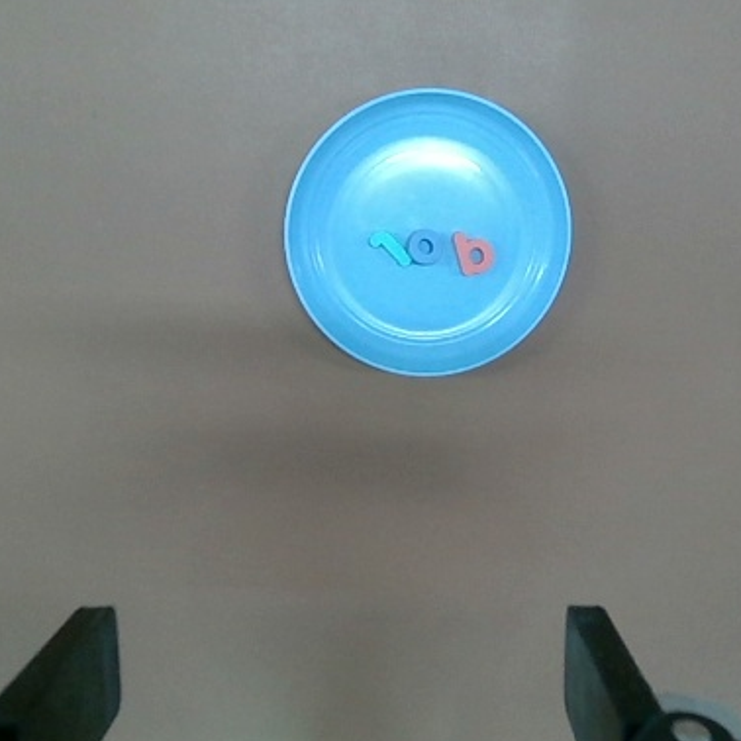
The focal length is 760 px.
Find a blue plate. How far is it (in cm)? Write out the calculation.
Pixel: (428, 210)
Endpoints: (427, 89), (427, 375)
Size in the image = 375 - 89 = 286 px
Physical size ≈ 19.8 cm
Depth = focal length × physical size / size in the image = 760 × 19.8 / 286 = 52.6 cm
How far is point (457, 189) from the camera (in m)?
0.536
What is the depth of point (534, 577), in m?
0.607
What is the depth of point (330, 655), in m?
0.615
